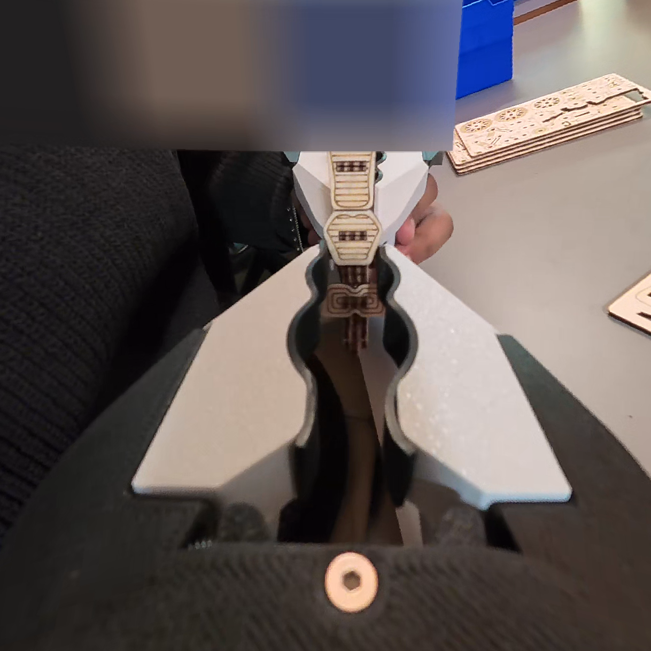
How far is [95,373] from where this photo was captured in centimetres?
17.7

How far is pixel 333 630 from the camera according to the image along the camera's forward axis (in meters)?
0.05

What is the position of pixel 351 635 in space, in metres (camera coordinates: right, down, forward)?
(0.003, 0.032, 0.049)

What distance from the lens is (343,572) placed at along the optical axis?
5.5 centimetres

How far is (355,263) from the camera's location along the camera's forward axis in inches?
5.50

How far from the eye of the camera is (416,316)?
0.10m

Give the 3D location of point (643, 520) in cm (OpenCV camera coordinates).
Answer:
(4.5, 2.7, 6.0)

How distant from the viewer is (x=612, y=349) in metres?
0.21

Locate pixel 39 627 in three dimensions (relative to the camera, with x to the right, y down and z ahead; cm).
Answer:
(-3.2, 3.4, 5.6)

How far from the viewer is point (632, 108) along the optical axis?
344 mm

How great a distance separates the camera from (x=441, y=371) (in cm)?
8.4

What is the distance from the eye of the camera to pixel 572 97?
39.8 cm
